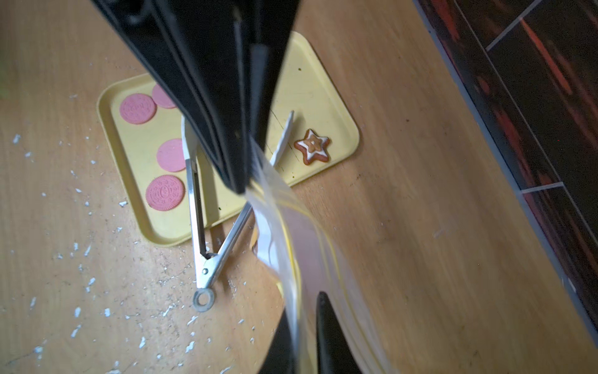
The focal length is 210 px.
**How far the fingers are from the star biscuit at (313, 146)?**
22 centimeters away.

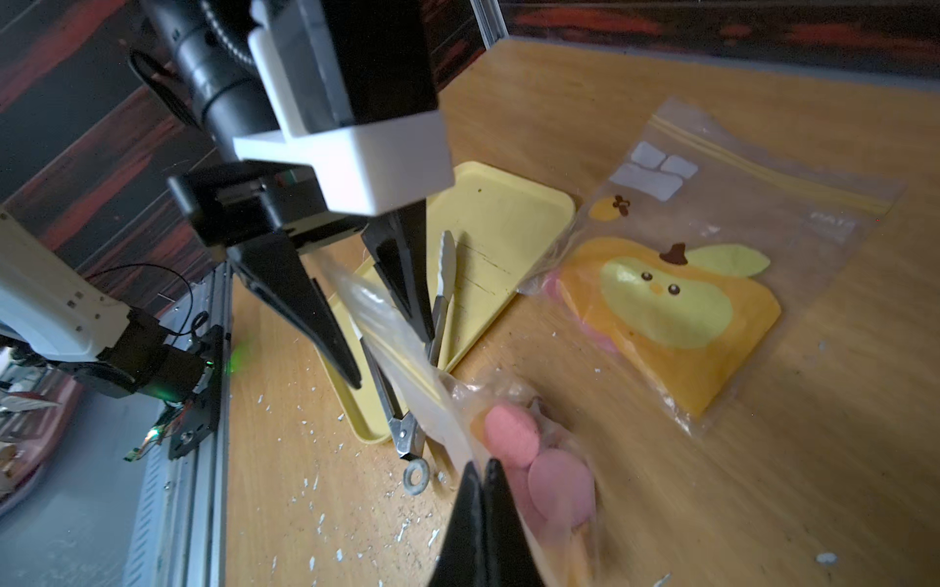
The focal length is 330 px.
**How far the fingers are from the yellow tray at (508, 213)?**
32 centimeters away.

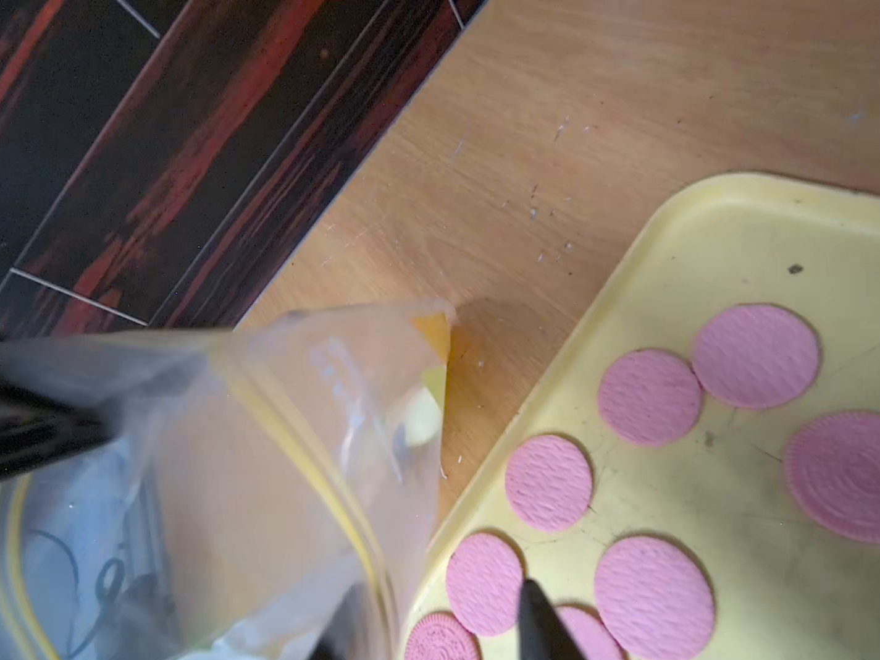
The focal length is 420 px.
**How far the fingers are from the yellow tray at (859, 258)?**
21 centimeters away.

